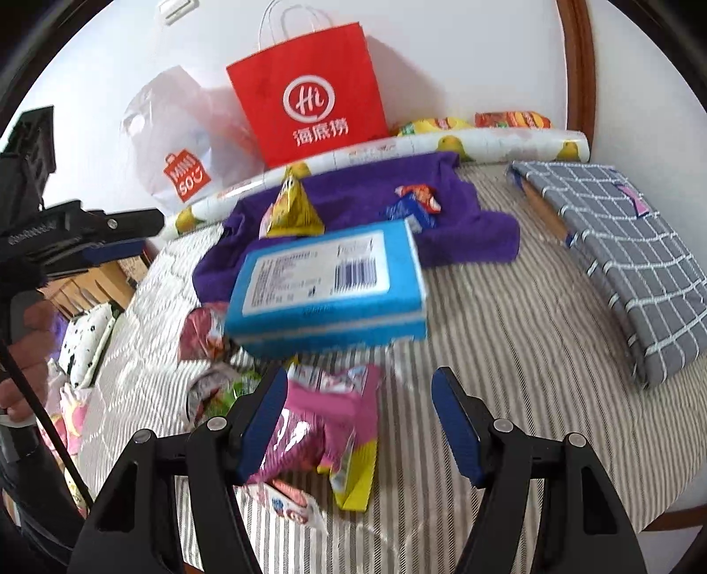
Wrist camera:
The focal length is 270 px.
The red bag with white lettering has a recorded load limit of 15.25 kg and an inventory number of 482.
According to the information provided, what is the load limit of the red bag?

15.25 kg

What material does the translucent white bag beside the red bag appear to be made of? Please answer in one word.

Plastic

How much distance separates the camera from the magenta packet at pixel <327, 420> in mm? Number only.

134

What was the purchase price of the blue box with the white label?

The purchase price cannot be determined from the photo.

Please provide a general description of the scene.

A striped surface holds a blue box, several shiny packets and a purple cloth, with a red bag and a white bag standing against the wall behind them. A folded grey item with a white grid pattern lies on the right. Dark gripper fingers extend into view from the bottom, and part of a hand is visible at the left edge.

